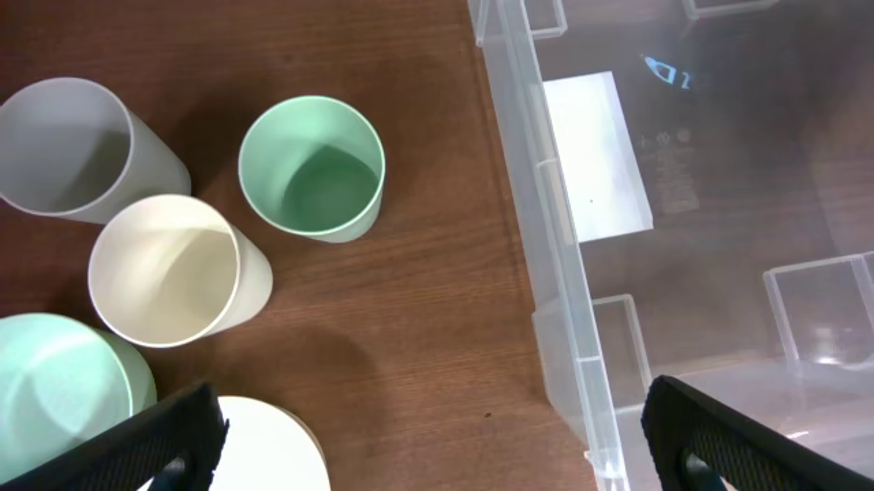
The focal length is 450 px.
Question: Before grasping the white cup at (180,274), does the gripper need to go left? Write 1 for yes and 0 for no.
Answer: 1

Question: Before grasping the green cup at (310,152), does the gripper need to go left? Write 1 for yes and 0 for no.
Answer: 1

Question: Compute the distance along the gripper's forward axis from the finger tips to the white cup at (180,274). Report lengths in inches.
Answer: Around 7.0 in.

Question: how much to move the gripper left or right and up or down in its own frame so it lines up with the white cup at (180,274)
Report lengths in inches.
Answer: Left 6.6 in / down 2.8 in.

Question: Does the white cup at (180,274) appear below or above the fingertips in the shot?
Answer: Above.

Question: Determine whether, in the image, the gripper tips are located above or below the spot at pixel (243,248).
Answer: Below.

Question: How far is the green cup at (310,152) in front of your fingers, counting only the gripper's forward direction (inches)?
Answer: Around 8.5 in.

